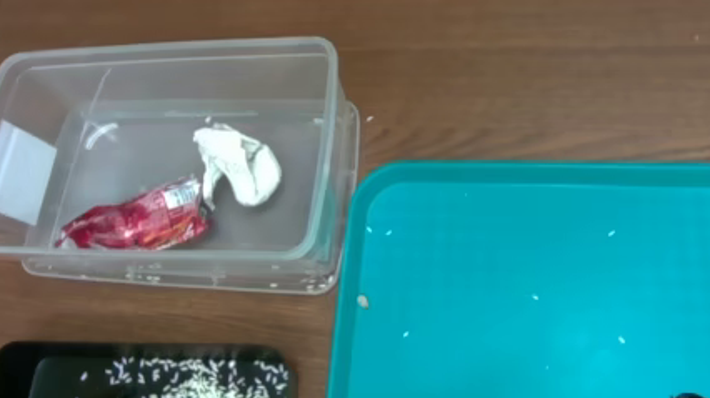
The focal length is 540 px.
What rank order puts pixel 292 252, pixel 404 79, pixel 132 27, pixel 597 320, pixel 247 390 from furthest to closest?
pixel 132 27 > pixel 404 79 > pixel 247 390 > pixel 597 320 > pixel 292 252

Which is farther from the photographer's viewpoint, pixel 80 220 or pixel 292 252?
pixel 80 220

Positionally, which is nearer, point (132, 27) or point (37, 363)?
point (37, 363)

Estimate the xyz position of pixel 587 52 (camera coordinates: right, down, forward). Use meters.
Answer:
(0.219, -0.138, 0.497)

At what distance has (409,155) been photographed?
0.501m

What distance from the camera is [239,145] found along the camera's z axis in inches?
18.30

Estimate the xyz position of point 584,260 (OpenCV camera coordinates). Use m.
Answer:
(0.187, 0.050, 0.425)

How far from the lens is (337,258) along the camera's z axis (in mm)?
470

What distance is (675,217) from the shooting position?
420 mm

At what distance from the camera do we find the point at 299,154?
1.726 feet

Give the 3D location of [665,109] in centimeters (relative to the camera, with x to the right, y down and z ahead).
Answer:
(27.6, -8.0, 45.9)

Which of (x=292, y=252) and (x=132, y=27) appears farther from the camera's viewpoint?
(x=132, y=27)

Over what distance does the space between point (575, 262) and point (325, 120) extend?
0.230 metres

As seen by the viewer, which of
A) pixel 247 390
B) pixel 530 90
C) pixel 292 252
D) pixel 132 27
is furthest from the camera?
pixel 132 27

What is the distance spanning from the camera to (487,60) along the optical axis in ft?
1.705

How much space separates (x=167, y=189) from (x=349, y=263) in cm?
19.1

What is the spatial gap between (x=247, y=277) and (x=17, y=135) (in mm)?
247

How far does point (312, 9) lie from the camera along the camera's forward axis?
1.947 ft

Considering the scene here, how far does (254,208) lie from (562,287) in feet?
0.933

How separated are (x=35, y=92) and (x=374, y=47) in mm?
322

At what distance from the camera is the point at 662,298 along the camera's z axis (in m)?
0.400

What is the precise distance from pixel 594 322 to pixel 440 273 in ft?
0.420

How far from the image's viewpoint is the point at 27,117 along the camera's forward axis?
0.531m
